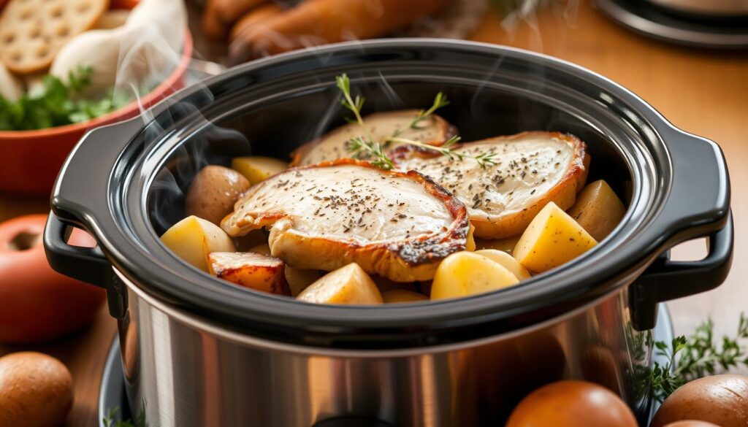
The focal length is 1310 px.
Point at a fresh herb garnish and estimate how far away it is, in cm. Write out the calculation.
Position in the image: (377, 146)
Opposite edges: (342, 105), (495, 162)
Span in pixels = sqrt((495 - 342)^2 + (162 - 105)^2) = 163 px
Real span ≈ 9.8 cm
Depth = focal length * real span / span in pixels = 1310 * 9.8 / 163 = 78.8 cm
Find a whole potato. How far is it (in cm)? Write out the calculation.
Position in the image: (215, 193)
Opposite edges: (188, 214), (239, 173)
Span in pixels = sqrt((239 - 188)^2 + (214 - 173)^2) = 65 px
Real span ≈ 3.8 cm
Depth = focal length * real span / span in pixels = 1310 * 3.8 / 65 = 76.6 cm
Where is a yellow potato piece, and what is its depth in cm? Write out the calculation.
Position in the image: (343, 287)
Opposite edges: (296, 297), (375, 285)
Span in pixels = sqrt((375 - 296)^2 + (297 - 285)^2) = 80 px
Real span ≈ 3.9 cm
Depth = focal length * real span / span in pixels = 1310 * 3.9 / 80 = 63.9 cm
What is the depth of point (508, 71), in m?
0.786
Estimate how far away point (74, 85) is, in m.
1.020
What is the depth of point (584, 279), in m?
0.595
